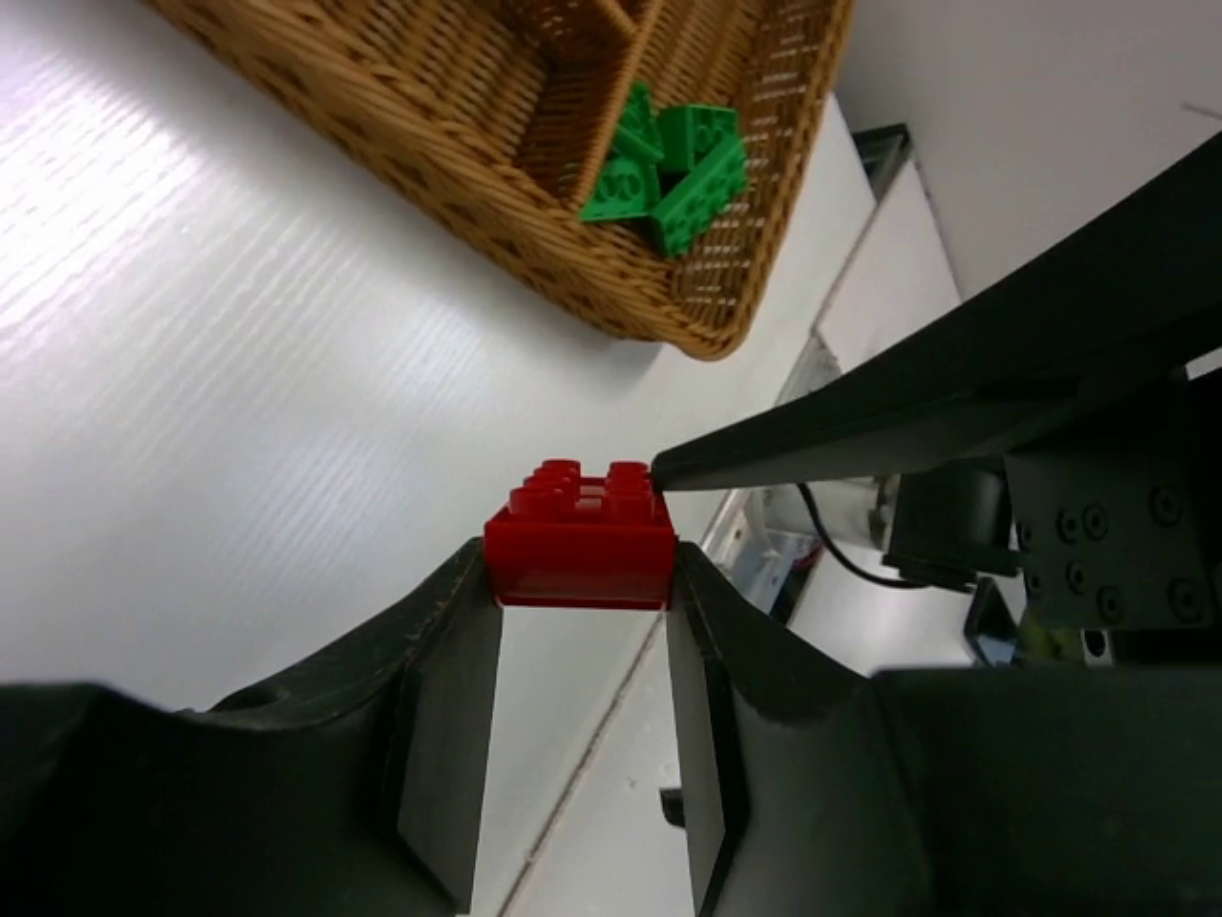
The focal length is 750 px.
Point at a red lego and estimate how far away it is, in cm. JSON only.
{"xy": [579, 541], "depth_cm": 12.6}
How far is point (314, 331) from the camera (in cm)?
28.8
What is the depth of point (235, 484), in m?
0.274
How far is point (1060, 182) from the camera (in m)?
0.565
